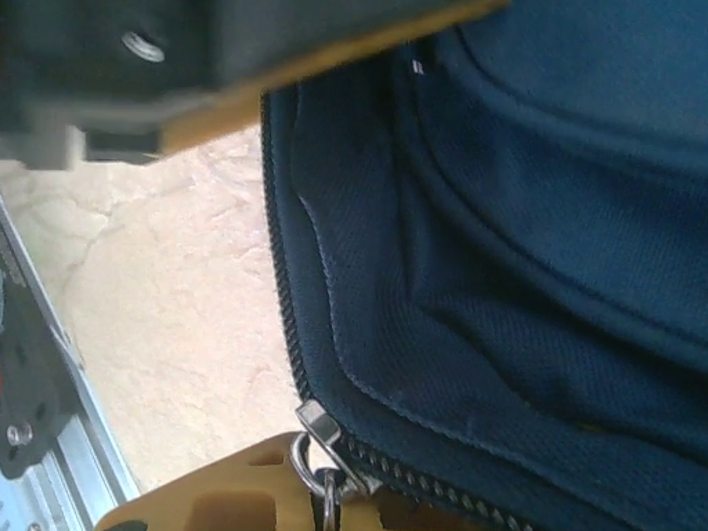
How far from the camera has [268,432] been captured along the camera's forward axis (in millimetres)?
196

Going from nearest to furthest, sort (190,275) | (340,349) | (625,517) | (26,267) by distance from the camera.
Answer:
(625,517), (340,349), (190,275), (26,267)

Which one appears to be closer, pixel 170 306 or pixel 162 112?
pixel 162 112

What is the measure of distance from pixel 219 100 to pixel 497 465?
0.171 ft

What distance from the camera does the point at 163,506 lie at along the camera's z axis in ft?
0.21

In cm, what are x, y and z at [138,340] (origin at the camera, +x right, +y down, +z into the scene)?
(-9.6, 3.3, 23.7)

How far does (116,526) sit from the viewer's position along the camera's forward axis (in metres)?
0.06

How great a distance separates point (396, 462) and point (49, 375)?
250 mm

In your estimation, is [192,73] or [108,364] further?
[108,364]

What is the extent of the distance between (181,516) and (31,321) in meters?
0.26

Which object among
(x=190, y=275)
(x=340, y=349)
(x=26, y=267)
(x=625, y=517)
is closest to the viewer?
(x=625, y=517)

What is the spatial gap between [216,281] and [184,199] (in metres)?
0.04

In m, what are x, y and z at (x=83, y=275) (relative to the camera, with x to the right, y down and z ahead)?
(-0.134, 0.005, 0.262)

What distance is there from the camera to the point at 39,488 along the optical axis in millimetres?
274

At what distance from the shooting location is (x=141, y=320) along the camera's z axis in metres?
0.24

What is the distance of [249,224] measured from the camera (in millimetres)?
206

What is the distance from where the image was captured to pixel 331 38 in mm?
60

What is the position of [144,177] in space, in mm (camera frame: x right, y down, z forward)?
(-94, -40, 240)

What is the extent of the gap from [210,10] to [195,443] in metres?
0.19

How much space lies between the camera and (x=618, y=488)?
6.0cm

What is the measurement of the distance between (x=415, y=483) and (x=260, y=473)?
2.2cm

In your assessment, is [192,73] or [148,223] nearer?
[192,73]

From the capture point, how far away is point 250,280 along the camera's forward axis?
0.20 m
